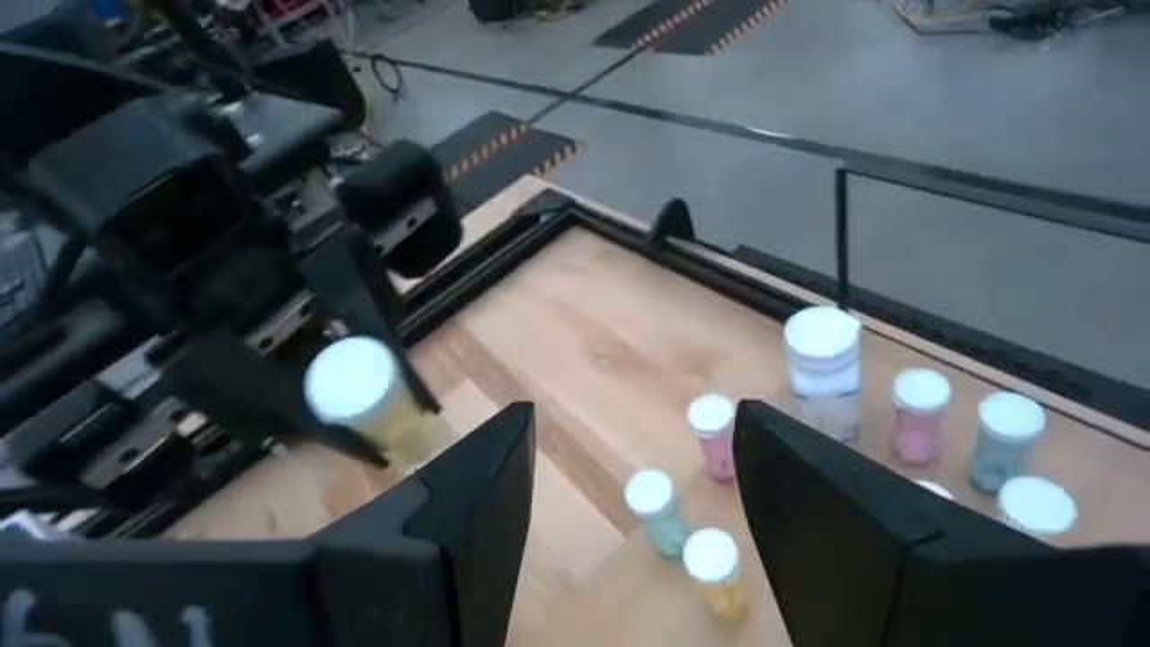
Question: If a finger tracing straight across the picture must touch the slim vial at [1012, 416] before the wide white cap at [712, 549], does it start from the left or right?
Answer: right

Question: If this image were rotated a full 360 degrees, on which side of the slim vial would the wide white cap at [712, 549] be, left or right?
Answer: left

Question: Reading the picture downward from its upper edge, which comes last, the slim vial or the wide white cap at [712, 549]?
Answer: the wide white cap

